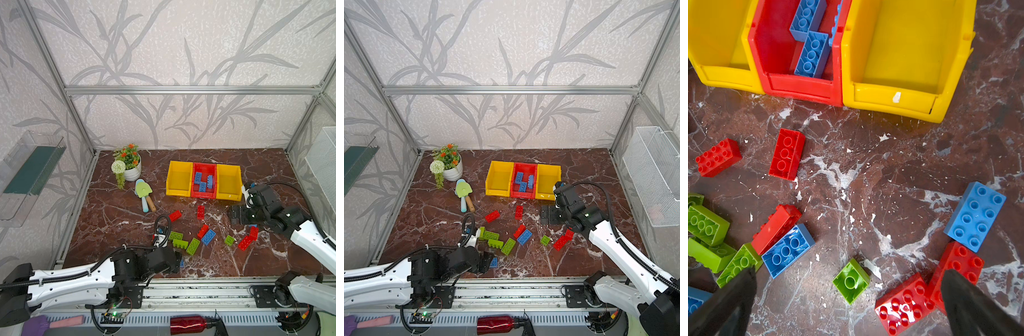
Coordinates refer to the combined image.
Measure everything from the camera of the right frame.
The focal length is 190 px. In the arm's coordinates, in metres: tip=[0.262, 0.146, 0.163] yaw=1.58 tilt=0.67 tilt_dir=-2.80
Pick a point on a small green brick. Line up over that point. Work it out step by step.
Small green brick: pixel (850, 281)
Where the gripper would land: (874, 231)
Gap right in the picture ≈ -0.026 m
Gap up in the picture ≈ -0.052 m
Picture right, in the arm's axes = (cos(yaw), sin(yaw)) = (cos(1.58), sin(1.58)) = (-0.009, 1.000)
Picture up, in the arm's axes = (-sin(yaw), cos(yaw)) = (-1.000, -0.009)
Move = gap right × picture right + gap up × picture up = -0.026 × (-0.009, 1.000) + (-0.052) × (-1.000, -0.009) = (0.052, -0.026) m
Goal = tip + move = (0.262, 0.146) + (0.052, -0.026) = (0.314, 0.120) m
Distance to move = √(0.052² + (-0.026)²) = 0.058 m
Lined up before the move (within 0.02 m)? 0.058 ≥ 0.02, so no
